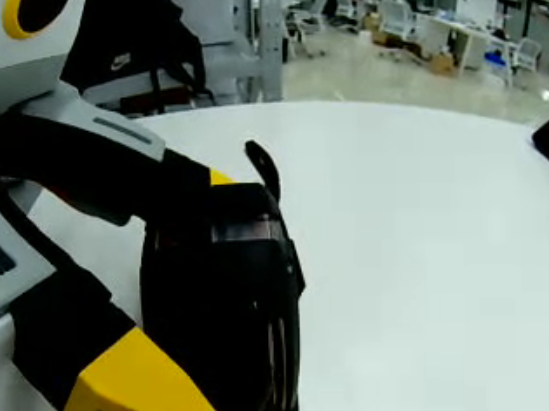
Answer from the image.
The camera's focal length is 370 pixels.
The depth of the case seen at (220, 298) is 0.093 m.
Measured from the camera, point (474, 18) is 4.310 m away.
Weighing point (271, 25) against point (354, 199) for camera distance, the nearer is point (354, 199).
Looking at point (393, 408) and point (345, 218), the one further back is point (345, 218).
